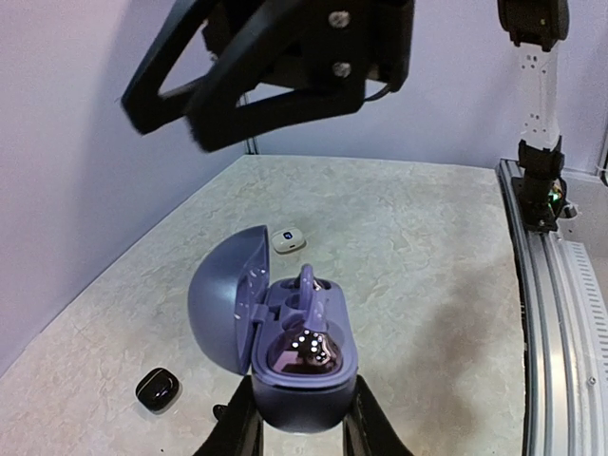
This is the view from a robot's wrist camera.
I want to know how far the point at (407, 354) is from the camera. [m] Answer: 0.338 m
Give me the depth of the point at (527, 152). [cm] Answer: 46.3 cm
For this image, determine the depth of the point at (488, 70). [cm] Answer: 61.0 cm
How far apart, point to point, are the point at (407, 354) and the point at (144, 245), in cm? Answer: 53.0 cm
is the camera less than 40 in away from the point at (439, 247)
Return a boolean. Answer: True
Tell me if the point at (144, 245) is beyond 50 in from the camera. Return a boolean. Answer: False
